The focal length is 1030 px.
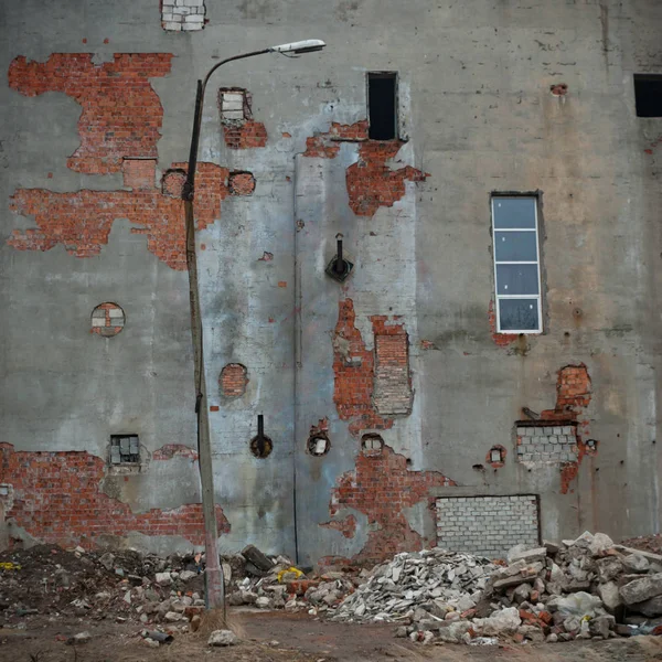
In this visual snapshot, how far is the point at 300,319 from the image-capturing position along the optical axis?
57.5ft

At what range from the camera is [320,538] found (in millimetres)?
17094

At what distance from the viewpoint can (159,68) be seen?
18.1m

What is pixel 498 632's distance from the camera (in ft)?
39.8

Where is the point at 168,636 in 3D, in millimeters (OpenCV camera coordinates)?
(-1962, 3678, 12445)

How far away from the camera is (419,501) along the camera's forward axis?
1736cm

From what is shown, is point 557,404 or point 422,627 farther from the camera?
point 557,404

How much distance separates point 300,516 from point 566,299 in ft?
19.5

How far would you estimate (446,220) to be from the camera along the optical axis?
18016mm

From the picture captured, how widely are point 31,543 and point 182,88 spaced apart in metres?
8.17

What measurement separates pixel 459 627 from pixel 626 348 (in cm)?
755

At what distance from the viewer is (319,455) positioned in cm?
1733

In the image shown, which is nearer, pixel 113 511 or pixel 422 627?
pixel 422 627

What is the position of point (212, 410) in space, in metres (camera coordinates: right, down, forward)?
(-2.01, 1.35, 17.47)

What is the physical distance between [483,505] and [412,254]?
14.7 feet

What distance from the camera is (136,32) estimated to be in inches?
718

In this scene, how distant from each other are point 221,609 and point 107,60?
10126 millimetres

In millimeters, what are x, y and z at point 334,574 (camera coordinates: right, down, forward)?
(61, 3819, 16203)

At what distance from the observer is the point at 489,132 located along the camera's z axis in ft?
59.9

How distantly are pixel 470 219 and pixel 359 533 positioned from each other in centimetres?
576

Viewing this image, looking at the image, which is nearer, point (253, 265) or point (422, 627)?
point (422, 627)
